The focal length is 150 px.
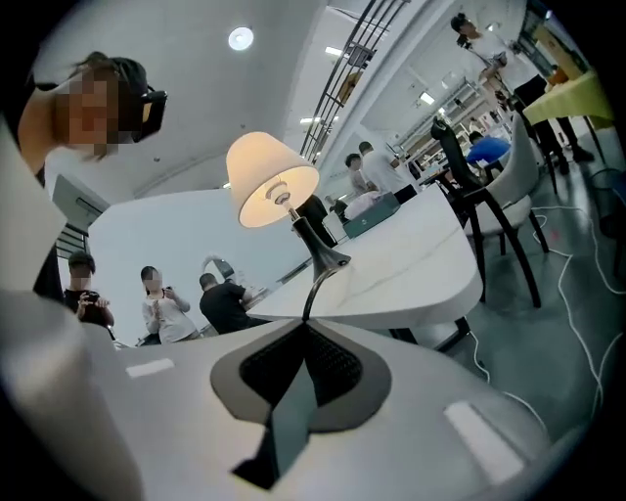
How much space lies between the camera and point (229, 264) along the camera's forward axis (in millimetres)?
1993

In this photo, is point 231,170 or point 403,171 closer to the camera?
point 231,170

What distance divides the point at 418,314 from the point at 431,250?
0.068m

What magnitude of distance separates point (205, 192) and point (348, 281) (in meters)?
2.877

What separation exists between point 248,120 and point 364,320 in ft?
19.047

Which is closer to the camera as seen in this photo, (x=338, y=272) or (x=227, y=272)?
(x=338, y=272)

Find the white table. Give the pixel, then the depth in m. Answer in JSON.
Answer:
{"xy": [412, 263], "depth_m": 0.113}

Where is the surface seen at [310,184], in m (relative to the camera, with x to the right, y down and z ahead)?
(0.001, -0.164, 0.361)

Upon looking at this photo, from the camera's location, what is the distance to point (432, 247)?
10.9 cm

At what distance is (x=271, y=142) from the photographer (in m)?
0.272

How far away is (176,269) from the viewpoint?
5.483 feet

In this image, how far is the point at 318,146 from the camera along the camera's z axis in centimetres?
389.2

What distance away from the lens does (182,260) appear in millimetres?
1741

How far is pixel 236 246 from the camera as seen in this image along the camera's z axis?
2106 millimetres

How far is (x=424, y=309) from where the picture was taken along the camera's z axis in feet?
0.209

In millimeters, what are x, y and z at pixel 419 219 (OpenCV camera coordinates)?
(185, -49, 217)

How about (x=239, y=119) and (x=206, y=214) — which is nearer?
(x=206, y=214)

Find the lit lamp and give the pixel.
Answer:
[274, 180]

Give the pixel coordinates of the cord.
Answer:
[316,285]

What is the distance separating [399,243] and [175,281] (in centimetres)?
249.8
